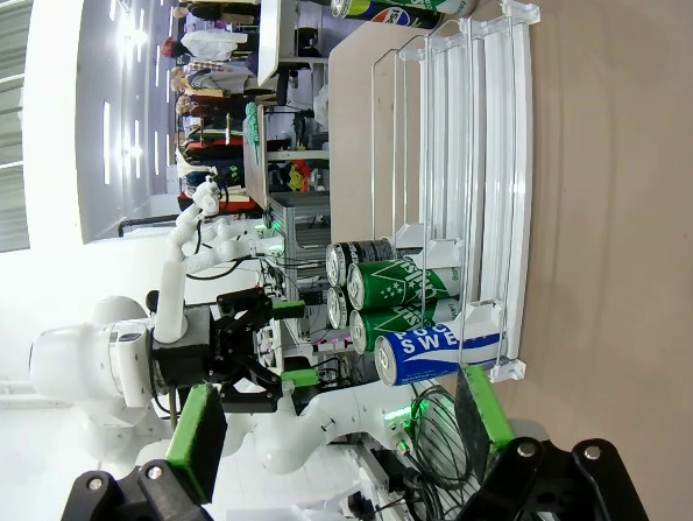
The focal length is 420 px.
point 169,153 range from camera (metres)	6.41
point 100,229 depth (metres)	4.25
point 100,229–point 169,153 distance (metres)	2.58
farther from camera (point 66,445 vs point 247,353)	point 66,445
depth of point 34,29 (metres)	2.82
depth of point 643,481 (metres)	0.25
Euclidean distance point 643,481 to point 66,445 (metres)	4.59
